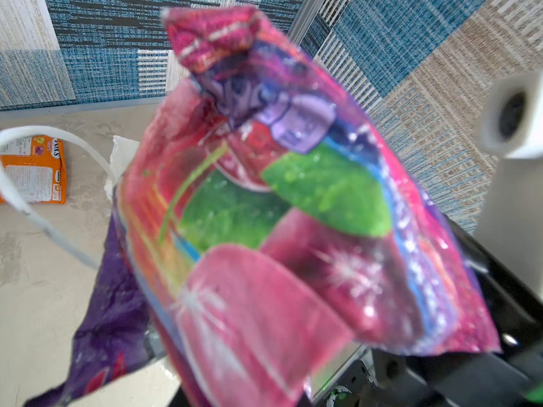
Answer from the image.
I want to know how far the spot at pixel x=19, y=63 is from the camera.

350 mm.

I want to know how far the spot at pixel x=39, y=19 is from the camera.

323 mm.

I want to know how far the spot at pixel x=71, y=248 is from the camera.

351 mm.

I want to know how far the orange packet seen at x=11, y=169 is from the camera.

326 mm.

